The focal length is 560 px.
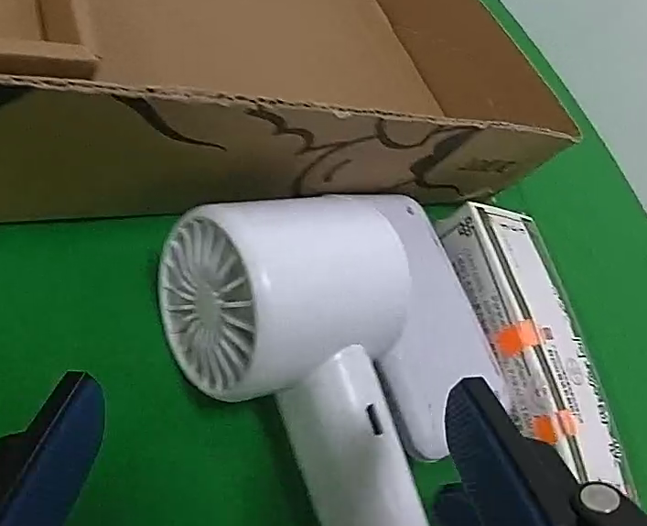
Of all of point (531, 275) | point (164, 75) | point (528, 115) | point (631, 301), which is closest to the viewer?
point (164, 75)

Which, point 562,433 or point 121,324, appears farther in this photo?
point 562,433

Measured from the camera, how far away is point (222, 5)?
0.271m

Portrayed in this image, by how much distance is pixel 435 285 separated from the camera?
228 mm

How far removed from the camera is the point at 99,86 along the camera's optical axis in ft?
0.361

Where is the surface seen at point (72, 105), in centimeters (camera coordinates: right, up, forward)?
(-5.5, 3.4, 11.1)

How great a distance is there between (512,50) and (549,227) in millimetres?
134

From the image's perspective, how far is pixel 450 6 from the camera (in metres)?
0.347

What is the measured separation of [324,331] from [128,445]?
0.210ft

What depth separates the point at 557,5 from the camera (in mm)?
681

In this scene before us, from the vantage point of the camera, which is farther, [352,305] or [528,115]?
[528,115]

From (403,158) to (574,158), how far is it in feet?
1.271

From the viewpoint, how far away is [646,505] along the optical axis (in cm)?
30.1

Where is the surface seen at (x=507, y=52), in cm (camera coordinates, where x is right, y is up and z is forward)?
(11.8, 13.0, 32.3)

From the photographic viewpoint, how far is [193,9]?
0.255 metres

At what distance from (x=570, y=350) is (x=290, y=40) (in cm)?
21.8

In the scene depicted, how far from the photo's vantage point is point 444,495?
0.647 feet

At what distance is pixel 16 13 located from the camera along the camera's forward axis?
4.97 inches

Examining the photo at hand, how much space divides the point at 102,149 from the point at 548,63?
72.0 centimetres

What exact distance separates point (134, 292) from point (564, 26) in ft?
2.390

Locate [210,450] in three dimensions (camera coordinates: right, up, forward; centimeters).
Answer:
(-3.3, -5.6, 15.9)

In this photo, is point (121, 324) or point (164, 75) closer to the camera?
point (121, 324)

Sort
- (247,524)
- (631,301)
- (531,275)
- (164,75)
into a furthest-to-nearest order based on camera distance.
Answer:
(631,301) > (531,275) > (164,75) > (247,524)
